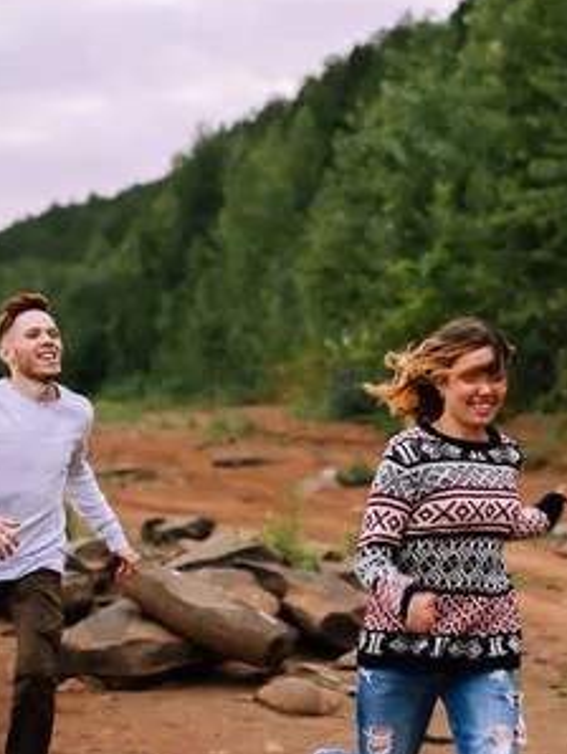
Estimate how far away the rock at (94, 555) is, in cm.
909.4
